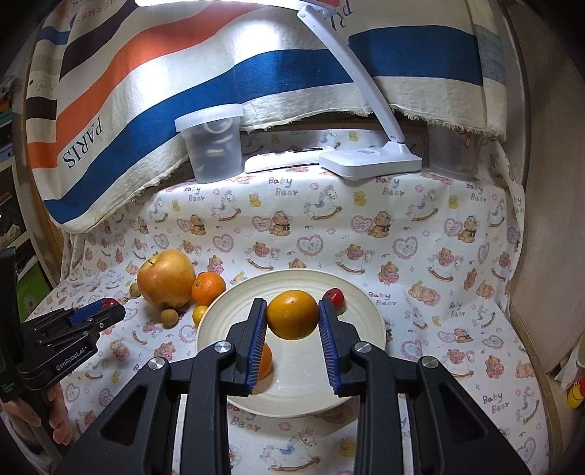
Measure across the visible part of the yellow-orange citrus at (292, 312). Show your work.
True size ≈ 2.6 cm
Endpoints: (289, 290), (296, 340)
Size in the image = √((296 - 289)² + (340 - 290)²) = 50 px
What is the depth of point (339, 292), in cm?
25.4
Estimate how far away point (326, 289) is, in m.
0.284
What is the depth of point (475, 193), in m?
0.221
